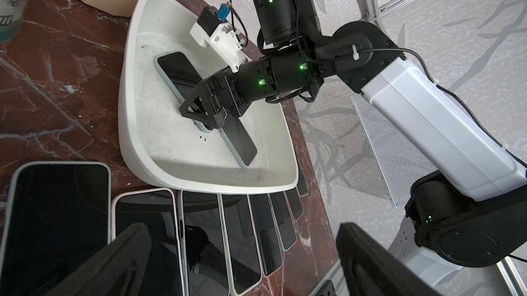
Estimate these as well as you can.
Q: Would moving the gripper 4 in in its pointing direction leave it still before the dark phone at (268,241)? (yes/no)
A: Yes
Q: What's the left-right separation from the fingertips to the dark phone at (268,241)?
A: Right: 2 in
